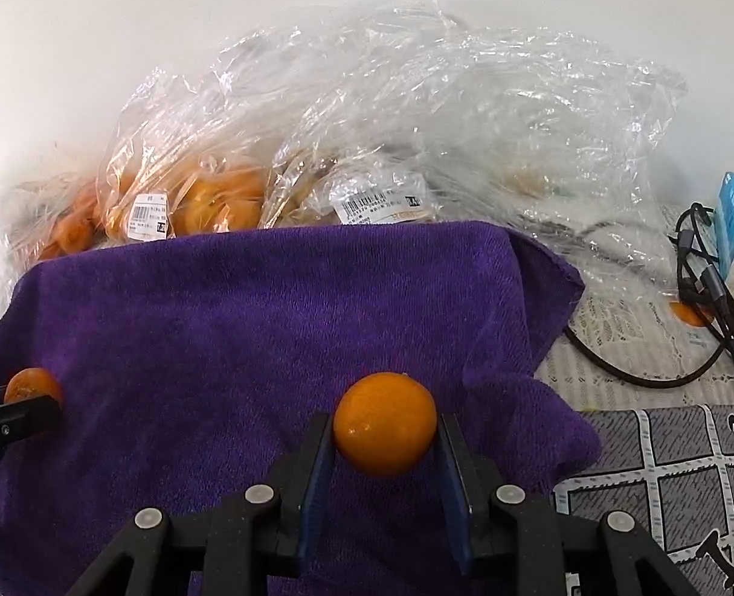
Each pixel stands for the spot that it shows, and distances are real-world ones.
direct distance point (558,513)–point (347,316): 13.2 cm
point (558,513) depth from viewpoint: 6.4 cm
point (515,293) vs point (347,316) nearer camera: point (515,293)
depth of point (211,107): 23.4 cm
point (495,263) z-depth: 15.4 cm
depth of point (501,294): 14.2 cm
point (417,518) distance from viewpoint: 11.1 cm
